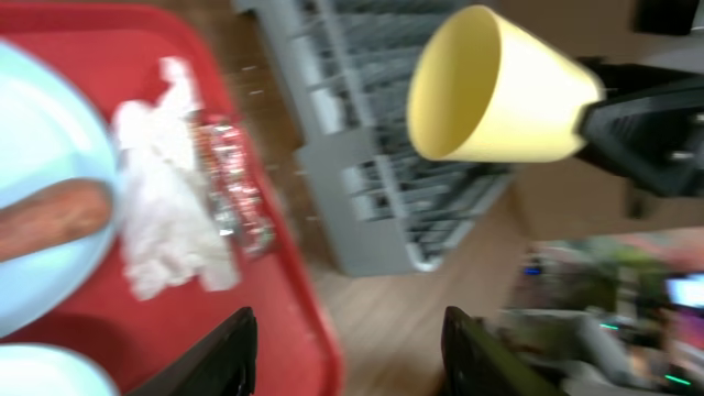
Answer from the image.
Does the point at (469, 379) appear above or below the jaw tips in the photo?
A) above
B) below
B
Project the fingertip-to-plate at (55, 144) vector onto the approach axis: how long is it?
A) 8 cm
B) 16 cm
B
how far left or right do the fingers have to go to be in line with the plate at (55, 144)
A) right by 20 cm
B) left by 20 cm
B
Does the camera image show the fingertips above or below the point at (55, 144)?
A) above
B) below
B
